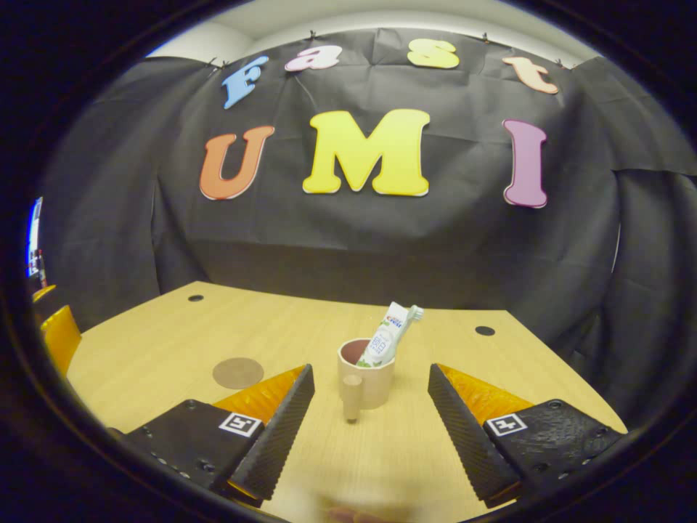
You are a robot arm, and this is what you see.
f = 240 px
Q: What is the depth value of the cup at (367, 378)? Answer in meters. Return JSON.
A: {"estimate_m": 0.248}
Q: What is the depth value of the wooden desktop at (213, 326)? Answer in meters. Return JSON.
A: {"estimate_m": 0.487}
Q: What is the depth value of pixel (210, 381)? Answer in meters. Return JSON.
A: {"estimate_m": 0.299}
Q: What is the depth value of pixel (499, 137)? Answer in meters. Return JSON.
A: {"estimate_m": 0.464}
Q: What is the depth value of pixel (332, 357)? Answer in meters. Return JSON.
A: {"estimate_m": 0.412}
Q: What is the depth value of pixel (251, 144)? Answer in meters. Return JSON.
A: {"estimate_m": 0.647}
